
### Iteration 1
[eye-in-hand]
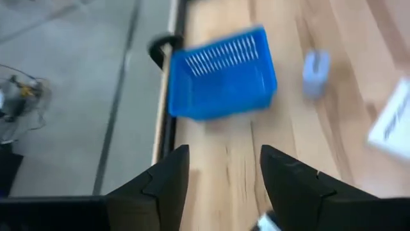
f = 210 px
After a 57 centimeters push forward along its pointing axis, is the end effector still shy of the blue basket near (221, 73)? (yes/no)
no

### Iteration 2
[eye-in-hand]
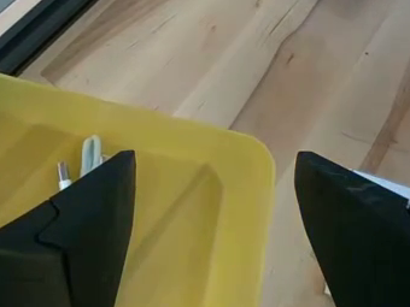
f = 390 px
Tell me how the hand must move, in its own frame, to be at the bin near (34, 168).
10.4 centimeters left, 7.0 centimeters down and 12.0 centimeters forward
